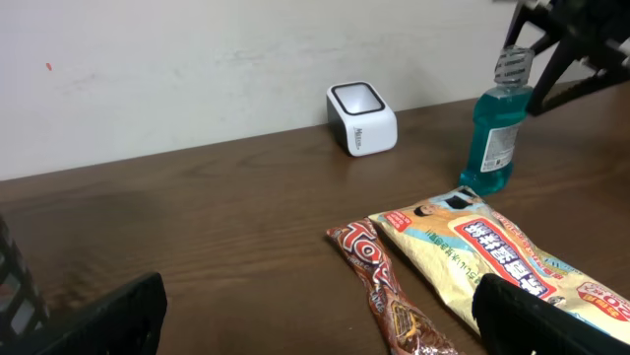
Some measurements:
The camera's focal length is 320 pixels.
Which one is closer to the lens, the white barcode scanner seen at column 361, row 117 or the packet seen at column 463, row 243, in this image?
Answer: the packet
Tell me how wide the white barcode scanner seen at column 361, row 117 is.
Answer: 11 centimetres
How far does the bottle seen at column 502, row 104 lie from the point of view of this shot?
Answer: 35 centimetres
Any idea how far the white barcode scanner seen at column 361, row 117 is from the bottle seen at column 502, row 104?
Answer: 20 centimetres
